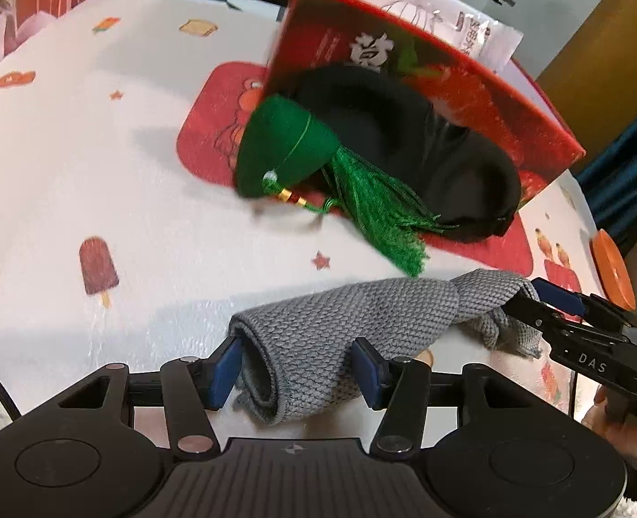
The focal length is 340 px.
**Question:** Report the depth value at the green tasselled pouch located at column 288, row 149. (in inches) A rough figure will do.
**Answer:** 7 inches

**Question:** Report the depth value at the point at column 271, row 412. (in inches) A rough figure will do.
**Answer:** 5 inches

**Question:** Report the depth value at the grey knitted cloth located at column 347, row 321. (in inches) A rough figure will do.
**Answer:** 6 inches

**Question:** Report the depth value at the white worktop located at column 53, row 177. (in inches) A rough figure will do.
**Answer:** 7 inches

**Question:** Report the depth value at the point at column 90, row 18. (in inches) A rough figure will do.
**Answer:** 10 inches

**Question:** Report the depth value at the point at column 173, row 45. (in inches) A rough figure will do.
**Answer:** 11 inches

